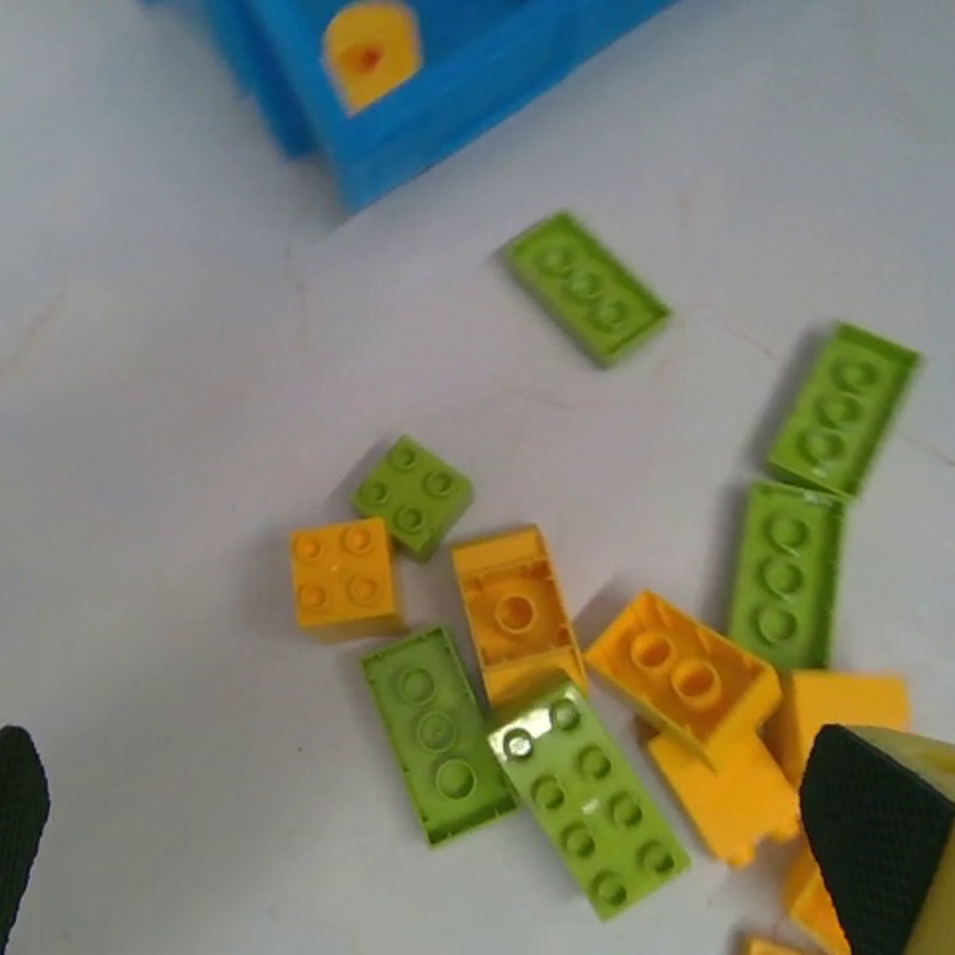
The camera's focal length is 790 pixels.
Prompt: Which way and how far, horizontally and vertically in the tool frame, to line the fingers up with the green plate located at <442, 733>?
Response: Right by 9 mm, down by 114 mm

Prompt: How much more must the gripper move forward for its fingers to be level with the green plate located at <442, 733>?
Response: Approximately 124 mm

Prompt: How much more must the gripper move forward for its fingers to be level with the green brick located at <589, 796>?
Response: Approximately 94 mm

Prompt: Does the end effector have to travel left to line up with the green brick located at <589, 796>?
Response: No

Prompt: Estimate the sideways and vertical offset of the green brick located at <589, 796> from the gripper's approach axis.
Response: Right by 51 mm, down by 109 mm

